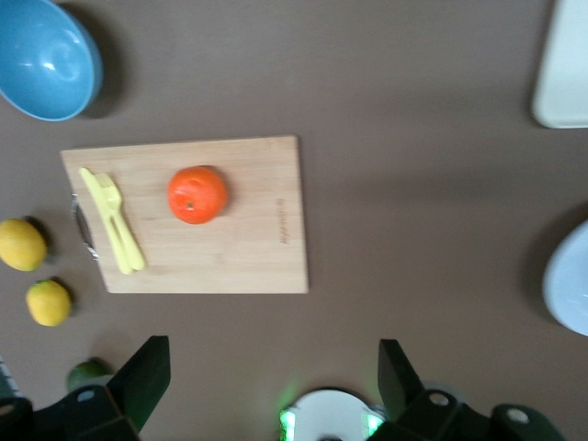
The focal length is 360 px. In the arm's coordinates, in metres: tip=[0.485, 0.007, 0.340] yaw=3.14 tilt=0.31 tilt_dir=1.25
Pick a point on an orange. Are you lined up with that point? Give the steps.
Orange: pixel (197, 195)
Going straight down, the gripper lands at: (313, 174)
Error right in the picture ≈ -0.140 m
Error up in the picture ≈ -0.009 m
Picture right, in the arm's axes = (cos(yaw), sin(yaw)) = (cos(3.14), sin(3.14)) = (-1.000, 0.002)
Picture up, in the arm's axes = (-sin(yaw), cos(yaw)) = (-0.002, -1.000)
Move = error right · picture right + error up · picture up = -0.140 · (-1.000, 0.002) + (-0.009) · (-0.002, -1.000) = (0.140, 0.009) m
Goal = tip + move = (0.485, 0.007) + (0.140, 0.009) = (0.625, 0.016) m
Length of the move = √(0.140² + 0.009²) = 0.140 m
Lined up (within 0.02 m)? 0.140 ≥ 0.02, so no
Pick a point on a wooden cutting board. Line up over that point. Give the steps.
Wooden cutting board: pixel (248, 247)
Going straight down, the gripper lands at: (313, 174)
Error right in the picture ≈ -0.097 m
Error up in the picture ≈ -0.108 m
Picture right, in the arm's axes = (cos(yaw), sin(yaw)) = (cos(3.14), sin(3.14)) = (-1.000, 0.002)
Picture up, in the arm's axes = (-sin(yaw), cos(yaw)) = (-0.002, -1.000)
Move = error right · picture right + error up · picture up = -0.097 · (-1.000, 0.002) + (-0.108) · (-0.002, -1.000) = (0.097, 0.108) m
Goal = tip + move = (0.485, 0.007) + (0.097, 0.108) = (0.582, 0.115) m
Length of the move = √(0.097² + 0.108²) = 0.145 m
Already lined up (within 0.02 m)? 0.145 ≥ 0.02, so no
